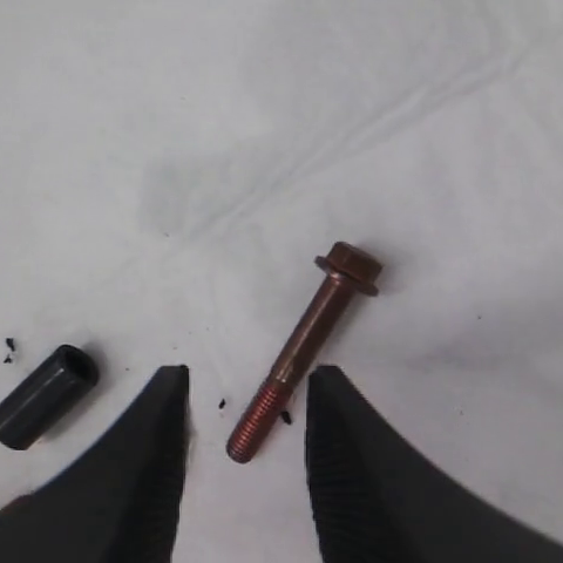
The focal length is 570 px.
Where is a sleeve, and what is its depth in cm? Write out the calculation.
Position in the image: (43, 395)
Edge pixels: (26, 379), (61, 416)
Size in the image = sqrt((61 - 26)^2 + (416 - 379)^2) = 51 px
Physical size ≈ 1.6 cm
Depth = focal length * physical size / size in the image = 570 * 1.6 / 51 = 17.9 cm
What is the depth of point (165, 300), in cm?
18.6
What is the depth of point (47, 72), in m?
0.20
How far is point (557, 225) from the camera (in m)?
0.16
